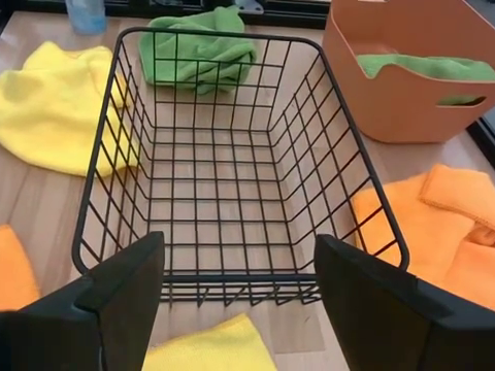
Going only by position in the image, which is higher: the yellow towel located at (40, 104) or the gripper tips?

The yellow towel located at (40, 104).

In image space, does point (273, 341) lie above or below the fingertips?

Below.

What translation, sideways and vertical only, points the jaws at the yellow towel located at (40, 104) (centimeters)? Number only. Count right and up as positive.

[-20.4, 1.0]

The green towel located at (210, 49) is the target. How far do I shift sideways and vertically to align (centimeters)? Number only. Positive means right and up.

[-1.2, 7.1]

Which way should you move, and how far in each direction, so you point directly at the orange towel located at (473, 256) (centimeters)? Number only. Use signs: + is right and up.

[24.6, -12.2]

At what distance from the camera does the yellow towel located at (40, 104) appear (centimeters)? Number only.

37.8

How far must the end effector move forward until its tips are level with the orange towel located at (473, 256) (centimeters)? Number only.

18.5

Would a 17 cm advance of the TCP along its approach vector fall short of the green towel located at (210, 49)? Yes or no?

Yes.

